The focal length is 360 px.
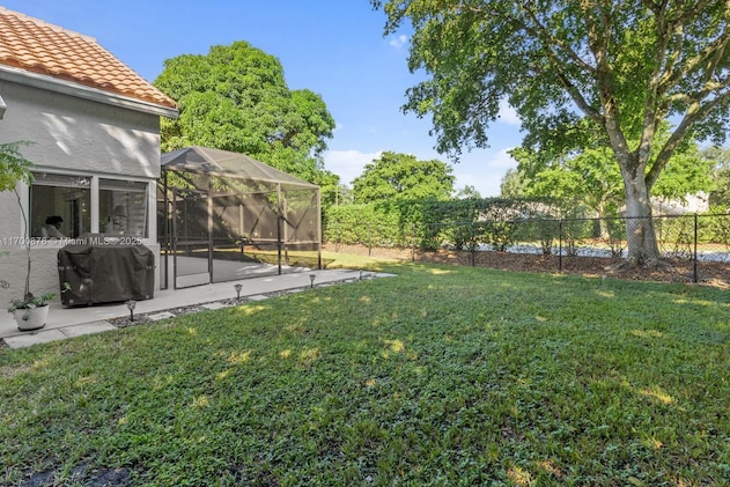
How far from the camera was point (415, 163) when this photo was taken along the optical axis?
36015mm

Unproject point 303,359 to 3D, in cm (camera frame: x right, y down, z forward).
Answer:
(-55, 104, 321)

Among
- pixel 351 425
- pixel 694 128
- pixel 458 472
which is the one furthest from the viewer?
pixel 694 128

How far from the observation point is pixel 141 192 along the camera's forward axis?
6.47 metres

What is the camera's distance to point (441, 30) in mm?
7609

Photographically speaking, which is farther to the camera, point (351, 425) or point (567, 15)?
point (567, 15)

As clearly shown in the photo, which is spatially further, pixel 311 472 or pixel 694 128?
pixel 694 128

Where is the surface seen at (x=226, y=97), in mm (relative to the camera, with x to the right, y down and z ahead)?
(-5922, -6215, 15156)

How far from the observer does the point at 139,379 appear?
2819 millimetres

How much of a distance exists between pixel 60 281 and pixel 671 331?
305 inches

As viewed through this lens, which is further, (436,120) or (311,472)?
(436,120)

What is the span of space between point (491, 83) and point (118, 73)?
798 cm

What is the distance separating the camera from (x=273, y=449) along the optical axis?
197 cm

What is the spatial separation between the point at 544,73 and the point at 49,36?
10426mm

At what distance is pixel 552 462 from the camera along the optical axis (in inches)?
72.2

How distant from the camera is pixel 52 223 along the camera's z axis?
18.1ft

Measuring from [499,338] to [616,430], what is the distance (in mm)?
1566

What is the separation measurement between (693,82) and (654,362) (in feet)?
30.6

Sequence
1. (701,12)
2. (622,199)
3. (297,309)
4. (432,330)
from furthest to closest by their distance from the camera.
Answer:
(622,199), (701,12), (297,309), (432,330)

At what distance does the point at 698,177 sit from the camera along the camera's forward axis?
17692 mm

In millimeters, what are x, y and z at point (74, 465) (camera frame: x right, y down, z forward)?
(-1534, 1173, 1882)

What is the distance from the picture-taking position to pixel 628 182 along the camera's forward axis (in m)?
8.16

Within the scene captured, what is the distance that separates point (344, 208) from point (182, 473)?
552 inches
